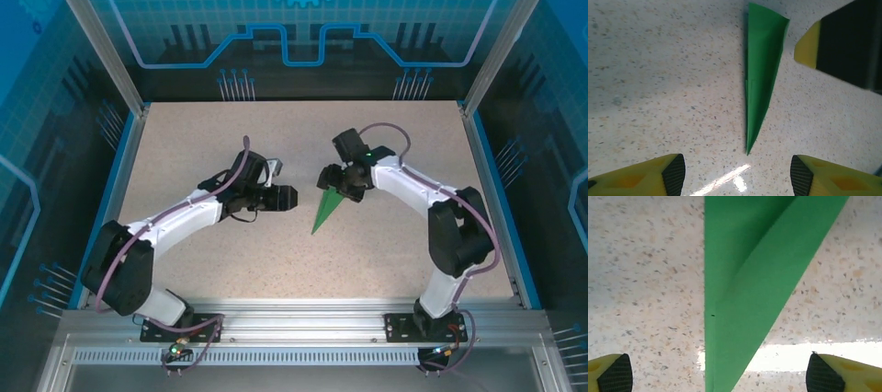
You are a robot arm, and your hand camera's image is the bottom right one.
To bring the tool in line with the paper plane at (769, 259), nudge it right.
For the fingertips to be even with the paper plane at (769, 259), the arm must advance 2.9 inches.
